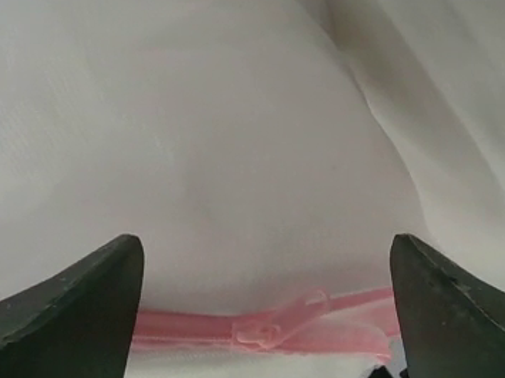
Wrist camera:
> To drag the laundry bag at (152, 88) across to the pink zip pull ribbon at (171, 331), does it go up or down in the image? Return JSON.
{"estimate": "down"}
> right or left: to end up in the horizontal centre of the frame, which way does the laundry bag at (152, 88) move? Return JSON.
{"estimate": "right"}
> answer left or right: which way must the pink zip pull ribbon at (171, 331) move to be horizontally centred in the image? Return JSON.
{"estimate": "right"}
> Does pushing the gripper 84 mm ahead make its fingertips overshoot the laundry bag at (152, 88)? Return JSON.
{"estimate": true}
